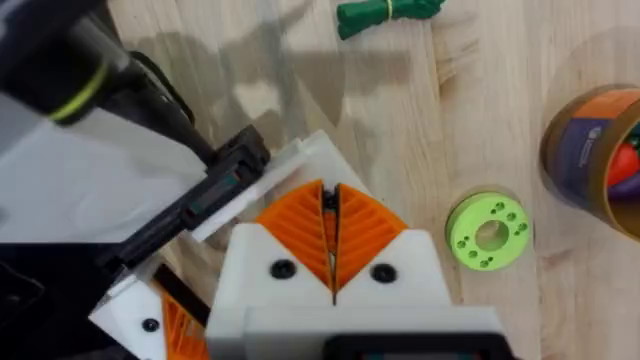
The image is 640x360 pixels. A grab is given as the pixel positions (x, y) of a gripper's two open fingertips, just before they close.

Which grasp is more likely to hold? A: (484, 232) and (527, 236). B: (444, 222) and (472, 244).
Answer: A

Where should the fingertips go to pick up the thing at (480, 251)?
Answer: [[432, 233], [485, 227]]

